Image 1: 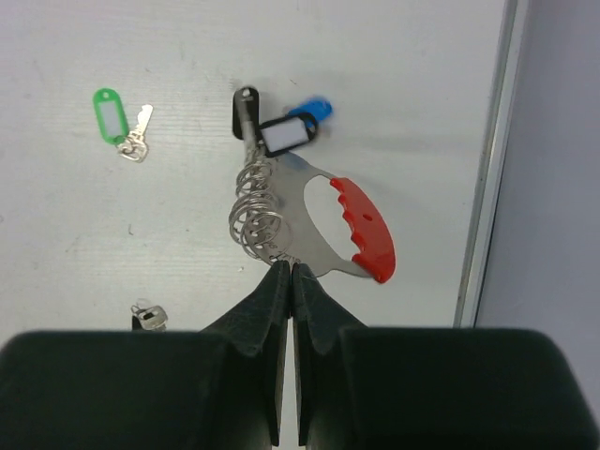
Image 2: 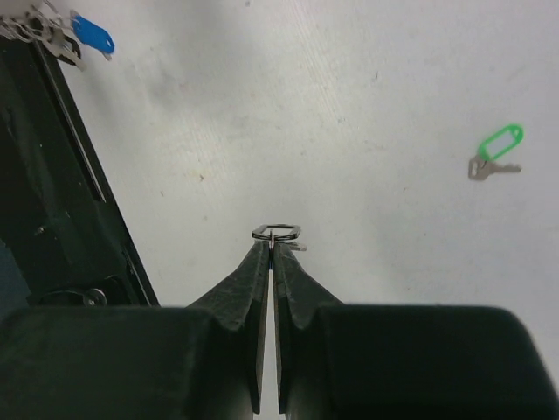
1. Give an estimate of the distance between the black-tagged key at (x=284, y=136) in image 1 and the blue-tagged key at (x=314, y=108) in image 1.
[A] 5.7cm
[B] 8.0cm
A
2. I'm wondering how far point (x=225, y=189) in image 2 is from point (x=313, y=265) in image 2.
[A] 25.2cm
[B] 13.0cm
B
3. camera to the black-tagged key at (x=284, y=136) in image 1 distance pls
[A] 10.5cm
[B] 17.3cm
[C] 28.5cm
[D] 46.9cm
C
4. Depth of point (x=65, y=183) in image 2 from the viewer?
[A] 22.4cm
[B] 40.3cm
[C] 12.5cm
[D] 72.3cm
B
